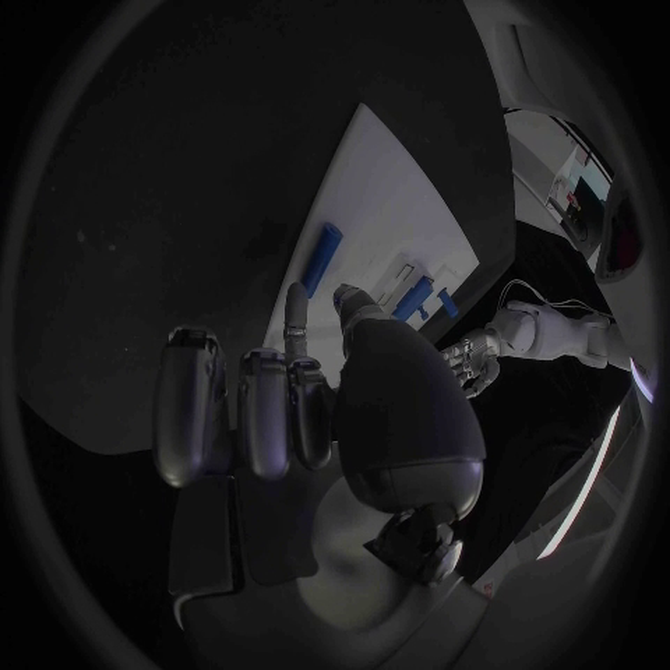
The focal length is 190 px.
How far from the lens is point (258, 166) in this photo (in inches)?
3.22

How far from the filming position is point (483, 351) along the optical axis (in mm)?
358

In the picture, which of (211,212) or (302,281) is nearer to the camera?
(211,212)

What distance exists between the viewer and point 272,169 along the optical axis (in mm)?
86

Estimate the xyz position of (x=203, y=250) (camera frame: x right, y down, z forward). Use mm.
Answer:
(-81, -43, 101)

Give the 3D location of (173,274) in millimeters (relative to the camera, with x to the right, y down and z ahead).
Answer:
(-106, -33, 100)

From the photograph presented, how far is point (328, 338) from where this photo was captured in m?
0.23

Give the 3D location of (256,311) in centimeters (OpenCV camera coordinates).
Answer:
(-6.5, -1.6, 16.0)

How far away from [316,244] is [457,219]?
0.583 feet

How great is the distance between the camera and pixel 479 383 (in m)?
0.34

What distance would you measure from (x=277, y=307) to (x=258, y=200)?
0.267ft

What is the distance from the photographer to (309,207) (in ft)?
0.37

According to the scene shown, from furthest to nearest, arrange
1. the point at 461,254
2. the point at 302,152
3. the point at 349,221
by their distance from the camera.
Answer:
the point at 461,254, the point at 349,221, the point at 302,152

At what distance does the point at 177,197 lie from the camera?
7.2 centimetres

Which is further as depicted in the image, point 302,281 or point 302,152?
point 302,281

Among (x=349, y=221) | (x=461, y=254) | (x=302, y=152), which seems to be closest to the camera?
(x=302, y=152)

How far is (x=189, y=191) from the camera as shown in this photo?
73mm

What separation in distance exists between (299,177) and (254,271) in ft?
0.21

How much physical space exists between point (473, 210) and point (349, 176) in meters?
0.20

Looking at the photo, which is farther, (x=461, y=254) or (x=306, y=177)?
(x=461, y=254)

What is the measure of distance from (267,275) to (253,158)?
72mm

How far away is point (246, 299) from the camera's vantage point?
0.14 m

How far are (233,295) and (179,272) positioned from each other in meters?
0.04
